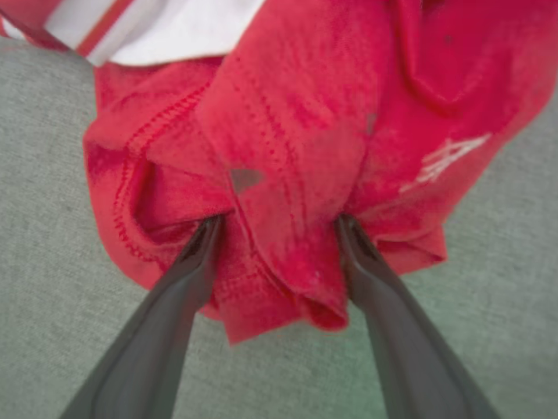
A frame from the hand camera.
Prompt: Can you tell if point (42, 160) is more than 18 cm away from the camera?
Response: no

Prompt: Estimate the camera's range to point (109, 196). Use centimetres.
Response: 9.1 cm

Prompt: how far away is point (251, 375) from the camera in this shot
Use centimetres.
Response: 10.0 cm

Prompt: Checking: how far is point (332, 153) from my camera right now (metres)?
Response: 0.081 m

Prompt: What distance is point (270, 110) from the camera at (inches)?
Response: 3.0 in

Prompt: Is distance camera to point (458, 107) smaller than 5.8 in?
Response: yes

